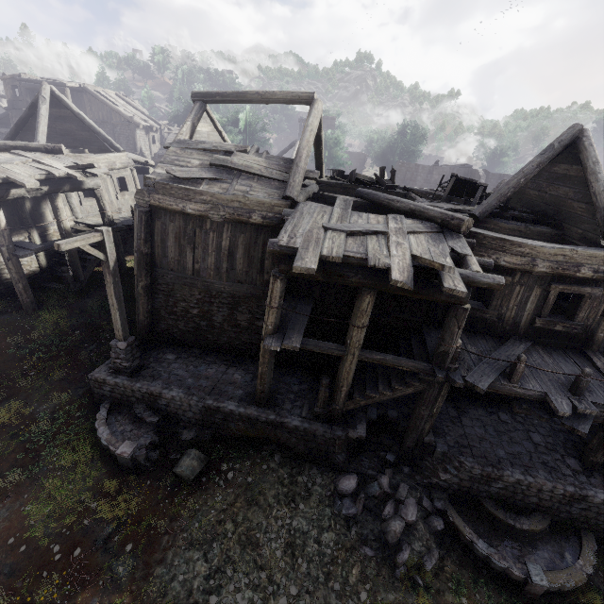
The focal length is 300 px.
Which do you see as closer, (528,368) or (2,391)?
(528,368)

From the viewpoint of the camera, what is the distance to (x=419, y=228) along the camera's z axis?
803 cm

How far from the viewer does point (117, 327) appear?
373 inches

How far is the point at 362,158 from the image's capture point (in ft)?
164

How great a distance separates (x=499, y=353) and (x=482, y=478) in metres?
3.40

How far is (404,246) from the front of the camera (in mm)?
7098

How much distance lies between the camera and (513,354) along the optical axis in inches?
341

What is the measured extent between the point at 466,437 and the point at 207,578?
7.84 meters

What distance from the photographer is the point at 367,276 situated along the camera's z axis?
7082mm

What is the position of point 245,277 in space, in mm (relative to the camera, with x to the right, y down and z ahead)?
(-1896, -812, 10195)

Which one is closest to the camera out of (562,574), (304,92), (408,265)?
(408,265)

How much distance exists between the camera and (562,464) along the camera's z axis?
8539mm

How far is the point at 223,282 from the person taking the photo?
33.7 feet

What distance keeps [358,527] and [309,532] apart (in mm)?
1326

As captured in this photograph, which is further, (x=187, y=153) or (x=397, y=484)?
(x=187, y=153)

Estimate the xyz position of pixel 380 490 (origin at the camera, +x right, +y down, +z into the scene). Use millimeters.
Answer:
(2183, 5216, 8367)

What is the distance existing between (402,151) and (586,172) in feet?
175

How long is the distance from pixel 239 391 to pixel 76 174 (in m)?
11.2

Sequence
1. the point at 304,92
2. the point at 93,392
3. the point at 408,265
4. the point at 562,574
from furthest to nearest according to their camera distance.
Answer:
the point at 304,92
the point at 93,392
the point at 562,574
the point at 408,265

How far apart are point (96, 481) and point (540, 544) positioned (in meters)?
12.0

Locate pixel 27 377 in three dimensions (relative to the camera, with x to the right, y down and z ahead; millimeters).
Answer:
(-9752, 2702, 10742)

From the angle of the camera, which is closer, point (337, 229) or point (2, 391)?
point (337, 229)

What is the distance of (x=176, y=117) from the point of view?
148ft
